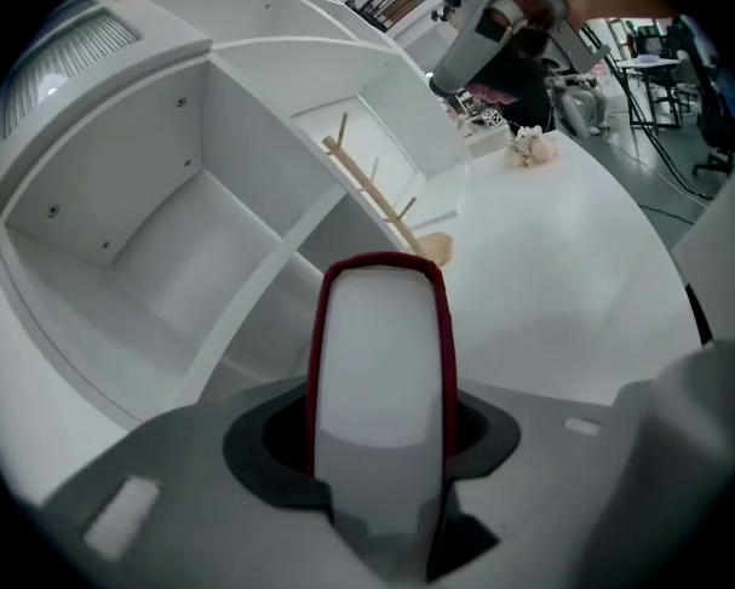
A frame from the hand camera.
Seen from the camera, the spot at column 436, row 125 lies further off than the spot at column 291, row 331 by about 17 cm.
The distance between the camera and the wooden branched stand seen at column 380, row 200 comes out to 34 cm.
From the viewpoint of this photo, the spot at column 424, row 130 is 56 cm away.
The spot at column 296, row 130 lies at roughly 14 cm from the camera.
The image puts the spot at column 453, row 153 at a depth of 59 cm.
